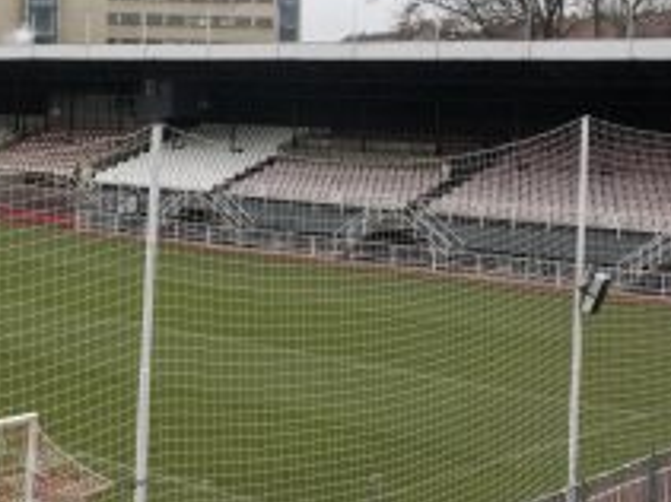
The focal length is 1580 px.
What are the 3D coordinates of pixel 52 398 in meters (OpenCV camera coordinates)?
(-3.75, 1.96, 20.82)

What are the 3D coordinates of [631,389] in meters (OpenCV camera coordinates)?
(4.30, 2.01, 23.17)

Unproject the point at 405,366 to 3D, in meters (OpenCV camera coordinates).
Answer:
(1.07, 1.78, 24.29)

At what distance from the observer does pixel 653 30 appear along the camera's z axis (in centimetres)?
5655

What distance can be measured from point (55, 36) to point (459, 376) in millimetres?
59100

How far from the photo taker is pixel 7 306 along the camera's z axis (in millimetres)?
27558

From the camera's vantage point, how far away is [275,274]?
33.4m

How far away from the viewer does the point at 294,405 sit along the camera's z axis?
21.2 metres

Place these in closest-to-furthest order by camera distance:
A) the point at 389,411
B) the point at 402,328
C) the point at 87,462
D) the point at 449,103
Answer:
1. the point at 87,462
2. the point at 389,411
3. the point at 402,328
4. the point at 449,103

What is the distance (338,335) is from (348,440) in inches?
296

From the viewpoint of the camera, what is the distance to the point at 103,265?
30.8 metres

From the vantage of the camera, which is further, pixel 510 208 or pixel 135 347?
pixel 510 208

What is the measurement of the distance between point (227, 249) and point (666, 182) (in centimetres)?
1016

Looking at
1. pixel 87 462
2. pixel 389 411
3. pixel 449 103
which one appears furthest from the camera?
pixel 449 103

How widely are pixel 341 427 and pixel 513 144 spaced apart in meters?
20.6

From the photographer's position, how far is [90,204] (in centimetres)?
2798

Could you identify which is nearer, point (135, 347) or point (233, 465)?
point (233, 465)

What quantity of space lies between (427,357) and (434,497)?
28.1 feet

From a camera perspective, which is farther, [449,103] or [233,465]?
[449,103]

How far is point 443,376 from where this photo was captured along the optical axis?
23674 millimetres

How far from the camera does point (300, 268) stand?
1357 inches

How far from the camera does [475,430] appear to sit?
20205 mm

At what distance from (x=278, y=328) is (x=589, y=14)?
3077 cm
